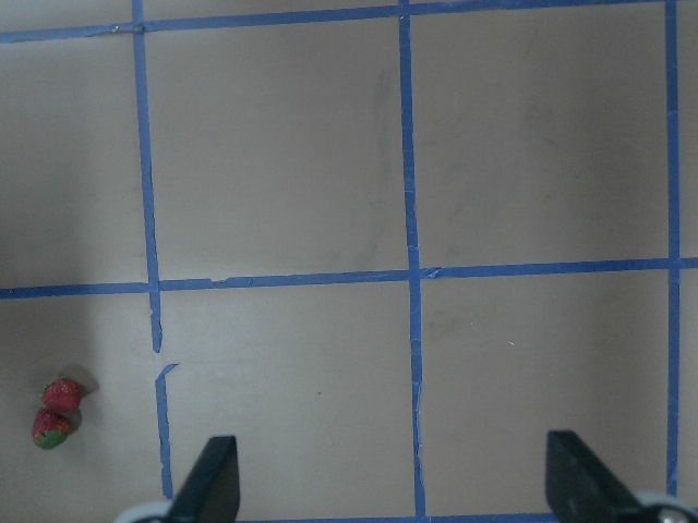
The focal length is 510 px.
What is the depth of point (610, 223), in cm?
46.1
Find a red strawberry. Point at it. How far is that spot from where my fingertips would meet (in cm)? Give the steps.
Where the fingertips would meet: pixel (389, 445), depth ~ 16.0 cm
Red strawberry: pixel (51, 427), depth ~ 46.4 cm
Ahead = object depth - fingertip depth = 46.4 - 16.0 = 30.4 cm
Right of the fingertips ~ -28.7 cm
Down from the fingertips ~ 9.4 cm
Distance = sqrt(ahead**2 + right**2 + down**2) = sqrt(30.4**2 + (-28.7)**2 + 9.4**2) = 42.9 cm
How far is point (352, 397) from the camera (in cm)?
47.9
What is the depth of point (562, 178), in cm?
45.9
